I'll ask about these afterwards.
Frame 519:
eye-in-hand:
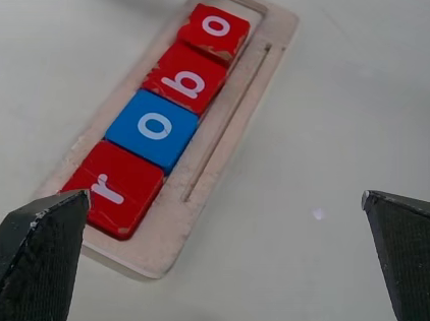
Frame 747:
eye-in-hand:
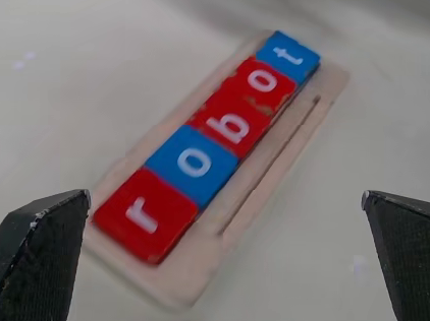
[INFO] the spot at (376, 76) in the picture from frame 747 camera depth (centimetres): 24.4
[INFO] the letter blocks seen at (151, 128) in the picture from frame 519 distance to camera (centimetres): 17.2
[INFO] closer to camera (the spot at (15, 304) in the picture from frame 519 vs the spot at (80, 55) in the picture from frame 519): spot at (15, 304) in the picture from frame 519
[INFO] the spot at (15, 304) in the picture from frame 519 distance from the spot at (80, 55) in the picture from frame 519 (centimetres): 16.2
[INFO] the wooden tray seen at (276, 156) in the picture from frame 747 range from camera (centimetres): 19.4
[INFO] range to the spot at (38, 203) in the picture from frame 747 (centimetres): 7.9
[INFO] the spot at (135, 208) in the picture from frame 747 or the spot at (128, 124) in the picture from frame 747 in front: spot at (135, 208) in the picture from frame 747
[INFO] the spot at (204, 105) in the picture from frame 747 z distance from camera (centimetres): 19.9
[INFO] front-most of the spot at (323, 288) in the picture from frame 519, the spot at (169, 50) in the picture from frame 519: spot at (323, 288) in the picture from frame 519
